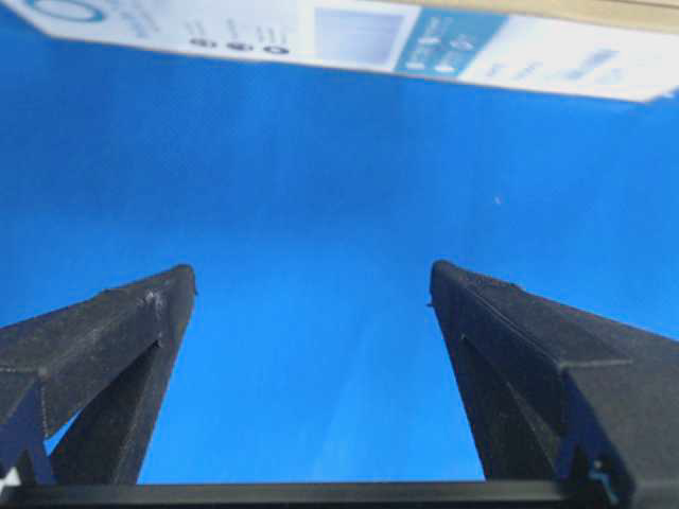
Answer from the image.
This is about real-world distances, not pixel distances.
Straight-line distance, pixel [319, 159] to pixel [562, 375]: 0.152 m.
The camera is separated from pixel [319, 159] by 0.234 m.
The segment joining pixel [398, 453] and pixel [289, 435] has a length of 0.038 m.
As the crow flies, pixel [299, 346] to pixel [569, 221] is 0.104 m.
